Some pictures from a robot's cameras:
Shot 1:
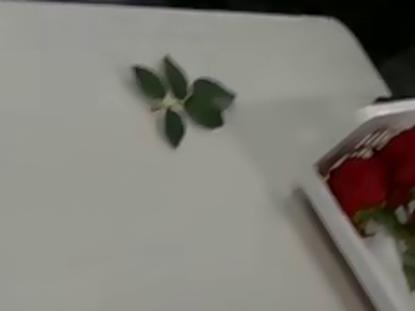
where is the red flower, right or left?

right

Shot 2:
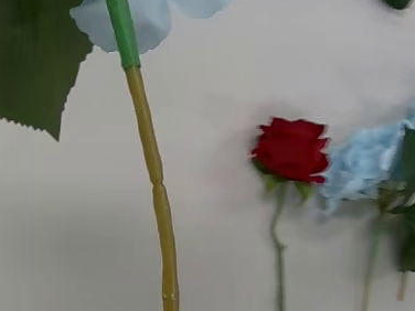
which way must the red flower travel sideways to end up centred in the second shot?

left

